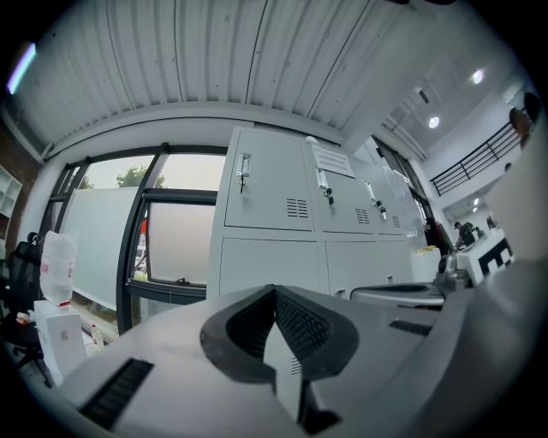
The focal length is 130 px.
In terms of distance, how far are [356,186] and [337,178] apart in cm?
11.0

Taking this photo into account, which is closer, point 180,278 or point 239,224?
point 239,224

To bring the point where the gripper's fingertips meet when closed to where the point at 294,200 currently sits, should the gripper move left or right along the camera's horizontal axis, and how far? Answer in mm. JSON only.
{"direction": "right", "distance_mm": 64}

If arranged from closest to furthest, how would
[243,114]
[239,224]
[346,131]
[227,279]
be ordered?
[227,279] < [239,224] < [243,114] < [346,131]

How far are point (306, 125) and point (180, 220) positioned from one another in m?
1.659

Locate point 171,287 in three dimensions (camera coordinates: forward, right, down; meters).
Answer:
(0.759, -0.754, 0.505)

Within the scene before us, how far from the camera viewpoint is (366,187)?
0.541 metres

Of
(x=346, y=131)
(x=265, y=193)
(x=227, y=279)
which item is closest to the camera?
(x=227, y=279)

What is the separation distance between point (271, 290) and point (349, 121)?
198.0 cm

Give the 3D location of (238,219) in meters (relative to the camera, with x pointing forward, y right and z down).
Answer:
(0.340, -0.091, -0.003)

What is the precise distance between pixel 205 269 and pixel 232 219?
0.941 metres

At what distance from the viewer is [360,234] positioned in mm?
424

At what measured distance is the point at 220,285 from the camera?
0.273m

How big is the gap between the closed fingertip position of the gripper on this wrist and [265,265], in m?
0.214

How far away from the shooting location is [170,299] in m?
0.725

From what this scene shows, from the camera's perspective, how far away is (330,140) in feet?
4.618

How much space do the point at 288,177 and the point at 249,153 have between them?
0.168m

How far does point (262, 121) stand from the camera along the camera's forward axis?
1200 mm

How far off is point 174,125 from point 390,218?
203.5 centimetres

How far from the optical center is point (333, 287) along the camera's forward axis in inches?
13.14

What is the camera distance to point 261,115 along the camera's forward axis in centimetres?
113.5

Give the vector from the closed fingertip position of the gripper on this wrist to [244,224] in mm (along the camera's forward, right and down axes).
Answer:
(229, -82, -43)

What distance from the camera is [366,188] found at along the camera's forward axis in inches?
21.05

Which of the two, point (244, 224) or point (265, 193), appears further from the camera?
point (265, 193)

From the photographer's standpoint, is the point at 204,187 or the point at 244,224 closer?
the point at 244,224

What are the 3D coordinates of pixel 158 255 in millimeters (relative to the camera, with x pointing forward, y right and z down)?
(942, -1043, 320)

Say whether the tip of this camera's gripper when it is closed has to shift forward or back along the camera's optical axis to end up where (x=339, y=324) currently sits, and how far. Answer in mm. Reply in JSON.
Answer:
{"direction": "back", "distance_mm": 62}
